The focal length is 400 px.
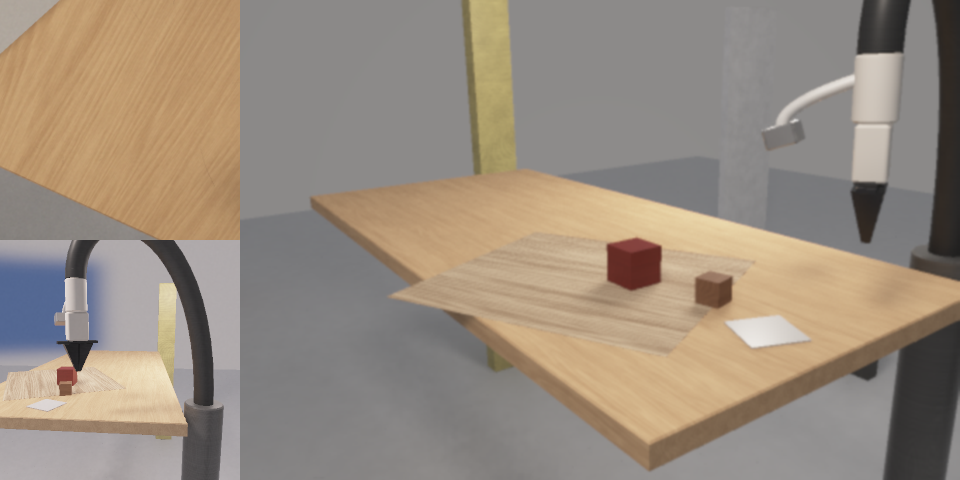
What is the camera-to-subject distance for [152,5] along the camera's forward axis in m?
0.197

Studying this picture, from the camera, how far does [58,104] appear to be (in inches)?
8.24

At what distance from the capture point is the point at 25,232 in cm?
114.2

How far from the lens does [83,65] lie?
204mm

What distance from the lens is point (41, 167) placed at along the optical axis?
221 millimetres

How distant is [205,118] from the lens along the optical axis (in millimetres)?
221
